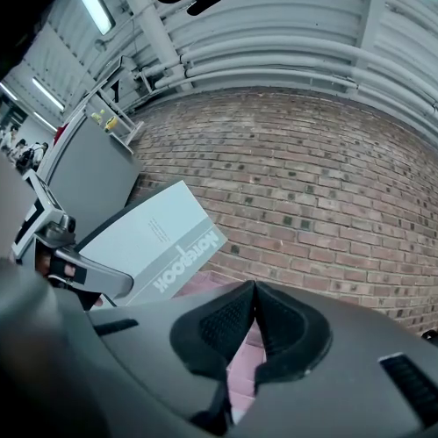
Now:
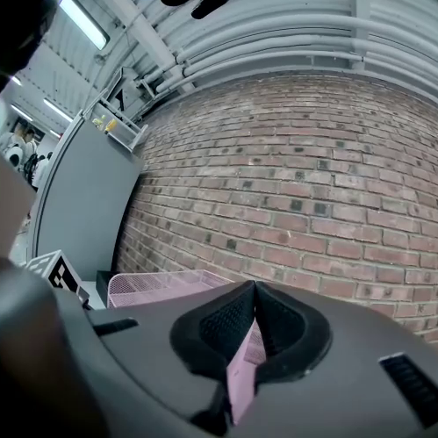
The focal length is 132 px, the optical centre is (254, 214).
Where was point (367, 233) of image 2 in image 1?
[339, 244]
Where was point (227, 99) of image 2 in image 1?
[228, 110]
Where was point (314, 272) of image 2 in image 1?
[299, 271]
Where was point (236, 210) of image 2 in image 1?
[239, 221]
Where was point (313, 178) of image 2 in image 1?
[302, 200]
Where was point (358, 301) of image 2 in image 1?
[331, 293]
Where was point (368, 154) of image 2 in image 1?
[346, 181]
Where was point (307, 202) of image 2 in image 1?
[296, 218]
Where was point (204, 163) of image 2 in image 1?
[207, 175]
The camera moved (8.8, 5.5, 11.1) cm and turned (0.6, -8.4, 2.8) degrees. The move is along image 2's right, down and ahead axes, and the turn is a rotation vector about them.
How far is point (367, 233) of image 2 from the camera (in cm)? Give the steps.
Match in image 1: (339, 244)
Lens distortion: too large to triangulate
Estimated depth: about 34.4 cm
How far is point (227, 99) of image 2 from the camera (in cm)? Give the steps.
Match in image 1: (228, 110)
Lens distortion: too large to triangulate
Estimated depth: about 79.0 cm
